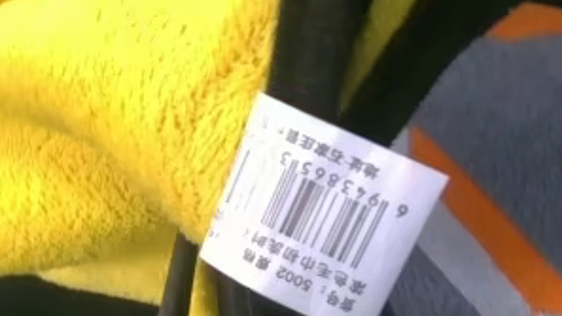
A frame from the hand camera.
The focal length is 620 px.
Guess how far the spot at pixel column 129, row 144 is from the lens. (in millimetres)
110

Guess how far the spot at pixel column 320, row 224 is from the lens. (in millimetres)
78

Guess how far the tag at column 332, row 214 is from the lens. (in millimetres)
77

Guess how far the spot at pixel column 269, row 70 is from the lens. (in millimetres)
91

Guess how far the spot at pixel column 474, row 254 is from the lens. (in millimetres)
215

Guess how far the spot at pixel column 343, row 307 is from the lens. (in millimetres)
75

